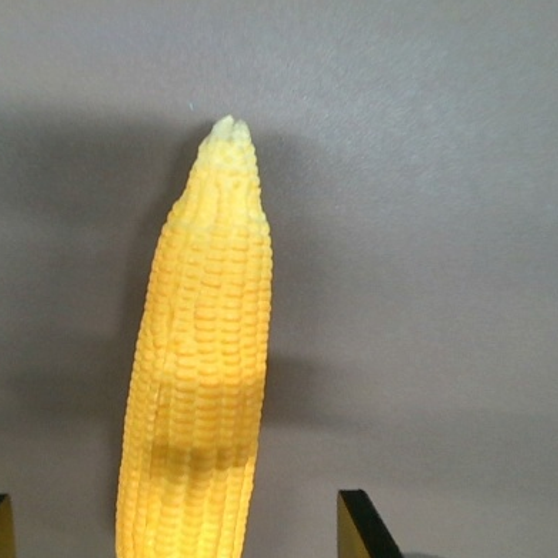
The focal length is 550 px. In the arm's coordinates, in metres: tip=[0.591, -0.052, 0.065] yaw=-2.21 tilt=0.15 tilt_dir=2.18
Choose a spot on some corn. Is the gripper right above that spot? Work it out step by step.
Corn: pixel (191, 420)
Spot straight below the gripper: (182, 462)
Gap right in the picture: about 0.004 m
Gap up in the picture: about 0.015 m
Picture right, in the arm's axes = (cos(yaw), sin(yaw)) = (cos(-2.21), sin(-2.21)) = (-0.597, -0.803)
Picture up, in the arm's axes = (-sin(yaw), cos(yaw)) = (0.803, -0.597)
Move = gap right * picture right + gap up * picture up = 0.004 * (-0.597, -0.803) + 0.015 * (0.803, -0.597) = (0.010, -0.012) m
Target = tip + move = (0.591, -0.052) + (0.010, -0.012) = (0.601, -0.064) m
Length of the move = sqrt(0.010^2 + (-0.012)^2) = 0.016 m
Lined up (within 0.02 m)? 0.016 < 0.02, so yes
